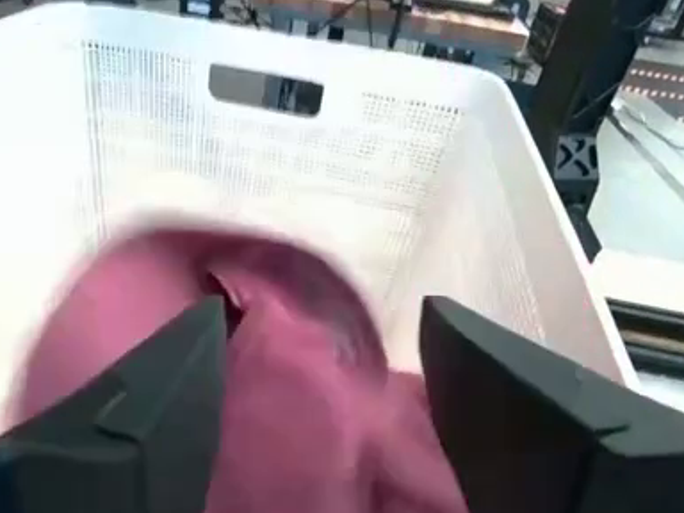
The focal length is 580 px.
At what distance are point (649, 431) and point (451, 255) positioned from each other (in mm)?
286

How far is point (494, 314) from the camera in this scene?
26.7 cm

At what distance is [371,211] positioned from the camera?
0.414 metres

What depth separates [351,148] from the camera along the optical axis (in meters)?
0.392

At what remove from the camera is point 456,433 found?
0.308ft

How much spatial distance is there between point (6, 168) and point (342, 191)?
217 millimetres

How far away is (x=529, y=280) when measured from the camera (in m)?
0.237

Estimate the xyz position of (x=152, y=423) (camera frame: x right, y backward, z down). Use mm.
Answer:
(-20, -61, 18)

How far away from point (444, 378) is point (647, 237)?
2.671m

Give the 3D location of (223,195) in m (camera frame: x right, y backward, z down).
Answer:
(-0.087, -0.414, -0.045)

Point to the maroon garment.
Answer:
(234, 376)

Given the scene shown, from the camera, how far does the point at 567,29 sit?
15.83 inches

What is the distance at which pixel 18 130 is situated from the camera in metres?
0.317

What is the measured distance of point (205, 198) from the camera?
0.416m

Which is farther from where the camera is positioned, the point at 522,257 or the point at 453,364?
the point at 522,257

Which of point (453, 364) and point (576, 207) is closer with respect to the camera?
point (453, 364)

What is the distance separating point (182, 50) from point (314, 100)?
92mm

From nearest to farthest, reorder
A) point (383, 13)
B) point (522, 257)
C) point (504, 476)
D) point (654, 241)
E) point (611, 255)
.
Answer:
1. point (504, 476)
2. point (522, 257)
3. point (611, 255)
4. point (383, 13)
5. point (654, 241)
